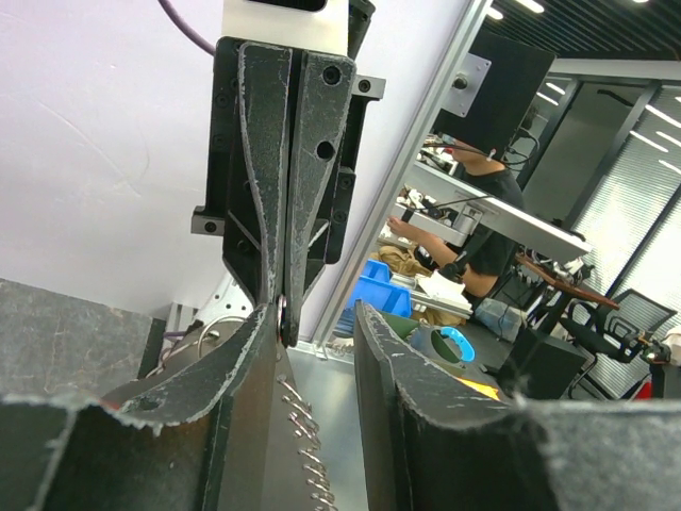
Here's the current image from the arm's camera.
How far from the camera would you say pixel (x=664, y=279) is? about 382.7 cm
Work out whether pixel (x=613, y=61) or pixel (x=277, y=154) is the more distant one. pixel (x=613, y=61)
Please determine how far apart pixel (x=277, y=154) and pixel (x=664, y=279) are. about 451.1 cm
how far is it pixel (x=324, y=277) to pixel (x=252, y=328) about 77.1 cm
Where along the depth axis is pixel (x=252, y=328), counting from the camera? about 11.8 cm
